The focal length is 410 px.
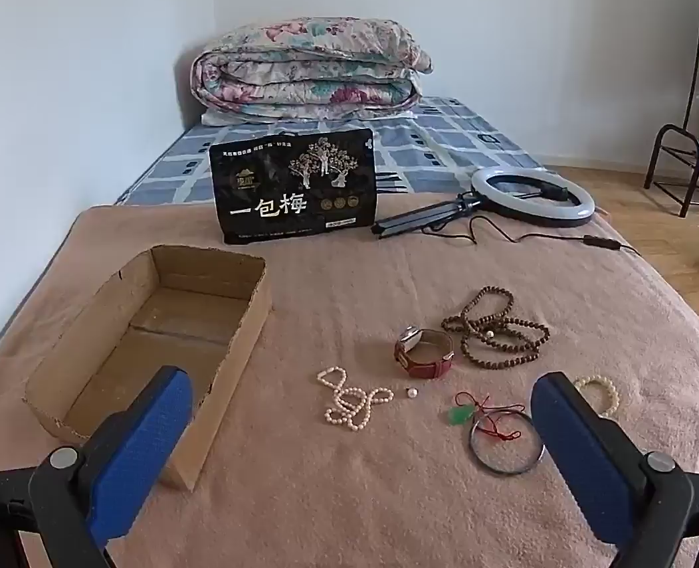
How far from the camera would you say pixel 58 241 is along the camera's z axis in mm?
559

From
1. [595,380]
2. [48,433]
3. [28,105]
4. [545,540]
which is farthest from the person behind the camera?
[28,105]

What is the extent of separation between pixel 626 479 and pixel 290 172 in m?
0.555

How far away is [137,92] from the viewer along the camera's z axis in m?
0.821

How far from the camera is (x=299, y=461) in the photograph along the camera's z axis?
317mm

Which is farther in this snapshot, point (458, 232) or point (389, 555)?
point (458, 232)

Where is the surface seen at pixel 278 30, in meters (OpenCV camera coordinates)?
(-0.214, -0.745, 1.033)

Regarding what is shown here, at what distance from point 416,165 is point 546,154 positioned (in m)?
1.293

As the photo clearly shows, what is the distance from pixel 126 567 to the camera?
223 millimetres

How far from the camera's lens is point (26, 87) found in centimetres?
42.2

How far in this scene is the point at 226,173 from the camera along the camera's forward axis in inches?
21.18

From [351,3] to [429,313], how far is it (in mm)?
1471

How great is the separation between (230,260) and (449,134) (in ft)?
2.968

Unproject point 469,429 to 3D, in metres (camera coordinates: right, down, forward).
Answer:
(0.106, 0.131, 0.340)

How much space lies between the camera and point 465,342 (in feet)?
1.388

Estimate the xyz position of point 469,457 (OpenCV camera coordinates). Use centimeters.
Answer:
(10.1, 14.9, 31.7)

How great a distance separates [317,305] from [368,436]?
185 millimetres

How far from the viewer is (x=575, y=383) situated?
0.370 meters

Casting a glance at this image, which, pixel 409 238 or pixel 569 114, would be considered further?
pixel 569 114

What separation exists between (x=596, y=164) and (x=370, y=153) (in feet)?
6.092

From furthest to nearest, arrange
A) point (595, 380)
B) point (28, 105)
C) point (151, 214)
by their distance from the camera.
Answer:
point (151, 214), point (28, 105), point (595, 380)

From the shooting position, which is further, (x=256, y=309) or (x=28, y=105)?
(x=28, y=105)

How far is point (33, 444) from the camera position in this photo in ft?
0.950
